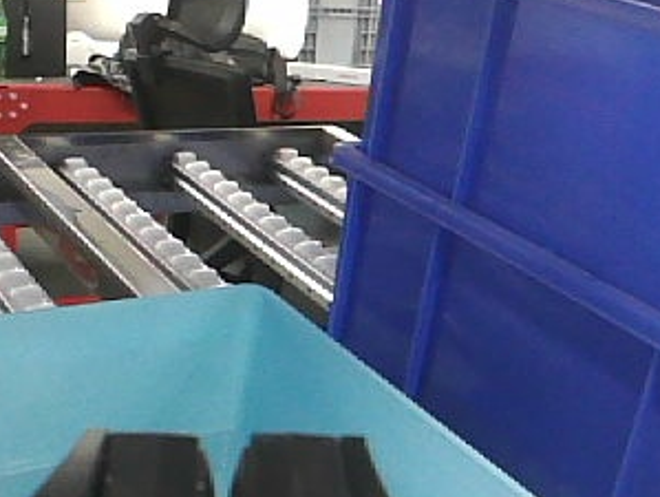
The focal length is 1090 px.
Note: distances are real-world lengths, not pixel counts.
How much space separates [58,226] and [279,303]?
0.436 metres

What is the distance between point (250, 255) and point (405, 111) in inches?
17.32

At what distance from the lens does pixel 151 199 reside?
1361 mm

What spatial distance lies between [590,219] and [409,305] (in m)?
0.193

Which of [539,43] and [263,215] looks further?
[263,215]

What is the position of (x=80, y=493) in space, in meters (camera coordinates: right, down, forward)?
(-0.023, 0.023, 0.100)

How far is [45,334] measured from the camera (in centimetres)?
62.7

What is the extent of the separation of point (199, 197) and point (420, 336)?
1.822 ft

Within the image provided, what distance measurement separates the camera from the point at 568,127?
0.693m

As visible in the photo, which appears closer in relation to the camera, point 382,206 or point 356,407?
point 356,407

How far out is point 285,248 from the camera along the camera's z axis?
45.66 inches

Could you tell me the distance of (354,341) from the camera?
0.901 meters

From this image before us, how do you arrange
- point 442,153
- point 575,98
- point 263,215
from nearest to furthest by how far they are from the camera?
point 575,98
point 442,153
point 263,215

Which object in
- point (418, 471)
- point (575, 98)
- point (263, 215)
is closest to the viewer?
point (418, 471)

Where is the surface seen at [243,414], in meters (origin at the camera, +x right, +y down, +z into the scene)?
(-0.057, 0.110, 0.716)

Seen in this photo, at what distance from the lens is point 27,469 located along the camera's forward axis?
2.069 ft

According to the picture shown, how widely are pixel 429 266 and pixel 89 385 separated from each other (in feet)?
0.898

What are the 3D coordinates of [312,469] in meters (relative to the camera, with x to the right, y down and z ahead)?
(-0.002, 0.022, 0.107)

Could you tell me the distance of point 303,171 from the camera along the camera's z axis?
142.2cm

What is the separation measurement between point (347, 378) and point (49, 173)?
654 mm

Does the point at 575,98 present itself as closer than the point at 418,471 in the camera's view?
No

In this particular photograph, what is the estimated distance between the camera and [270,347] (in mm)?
698

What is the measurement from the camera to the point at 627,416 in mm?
667
